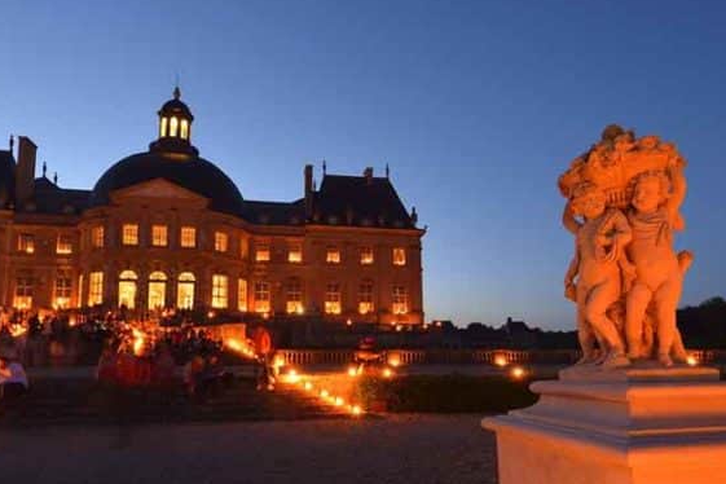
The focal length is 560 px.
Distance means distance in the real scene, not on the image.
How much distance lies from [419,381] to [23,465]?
349 inches

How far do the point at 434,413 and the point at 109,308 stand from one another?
1221 inches

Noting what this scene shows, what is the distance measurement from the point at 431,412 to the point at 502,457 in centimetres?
952

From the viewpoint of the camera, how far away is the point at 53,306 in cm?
4302

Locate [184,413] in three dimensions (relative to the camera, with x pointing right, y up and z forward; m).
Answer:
(-4.07, -3.92, 12.11)

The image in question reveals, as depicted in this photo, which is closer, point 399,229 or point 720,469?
point 720,469

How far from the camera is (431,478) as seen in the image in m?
6.75

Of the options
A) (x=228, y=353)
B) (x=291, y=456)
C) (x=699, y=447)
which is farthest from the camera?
(x=228, y=353)

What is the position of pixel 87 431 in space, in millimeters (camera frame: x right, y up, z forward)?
(-5437, -3754, 10370)

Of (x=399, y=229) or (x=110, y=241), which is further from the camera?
(x=399, y=229)

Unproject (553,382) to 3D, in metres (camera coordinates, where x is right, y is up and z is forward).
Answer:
(1.44, -1.09, 4.23)

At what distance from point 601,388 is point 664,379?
1.25 ft

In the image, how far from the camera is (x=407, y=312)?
1963 inches

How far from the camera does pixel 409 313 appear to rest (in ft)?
163

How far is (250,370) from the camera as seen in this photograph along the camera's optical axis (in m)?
19.7

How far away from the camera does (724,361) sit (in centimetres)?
2583

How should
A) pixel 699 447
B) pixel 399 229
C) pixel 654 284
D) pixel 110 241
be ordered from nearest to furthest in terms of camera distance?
1. pixel 699 447
2. pixel 654 284
3. pixel 110 241
4. pixel 399 229

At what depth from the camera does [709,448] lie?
9.67 ft

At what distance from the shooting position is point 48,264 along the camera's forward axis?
144 ft

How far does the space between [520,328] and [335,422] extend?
3141 centimetres

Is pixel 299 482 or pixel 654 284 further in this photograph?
pixel 299 482

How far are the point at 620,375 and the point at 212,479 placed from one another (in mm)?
5164

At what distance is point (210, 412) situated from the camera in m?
12.3
